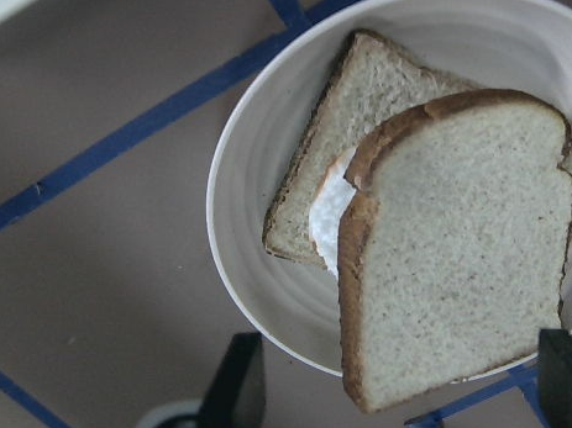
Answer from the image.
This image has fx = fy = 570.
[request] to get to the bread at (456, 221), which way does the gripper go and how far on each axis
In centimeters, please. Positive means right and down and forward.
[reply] (2.8, -2.1, 6.9)
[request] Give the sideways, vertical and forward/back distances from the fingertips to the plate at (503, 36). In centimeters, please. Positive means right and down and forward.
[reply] (4.7, -9.4, 8.1)
